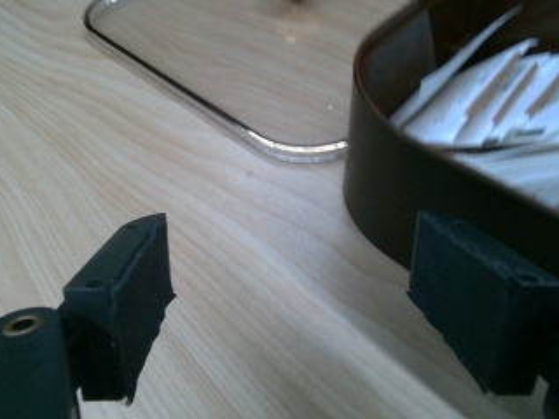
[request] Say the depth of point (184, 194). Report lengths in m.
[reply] The camera is separated from point (184, 194) by 0.181 m.
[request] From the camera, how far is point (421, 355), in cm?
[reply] From the viewpoint of this photo, point (421, 355) is 13.4 cm away.
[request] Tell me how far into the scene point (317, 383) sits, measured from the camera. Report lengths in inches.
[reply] The distance from the camera to point (317, 383) is 5.1 in.
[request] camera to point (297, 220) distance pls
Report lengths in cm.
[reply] The camera sees point (297, 220) at a depth of 16.9 cm.
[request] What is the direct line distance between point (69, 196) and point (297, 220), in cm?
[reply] The distance separating point (69, 196) and point (297, 220) is roughly 11.6 cm.
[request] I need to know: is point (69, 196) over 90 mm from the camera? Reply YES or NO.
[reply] YES
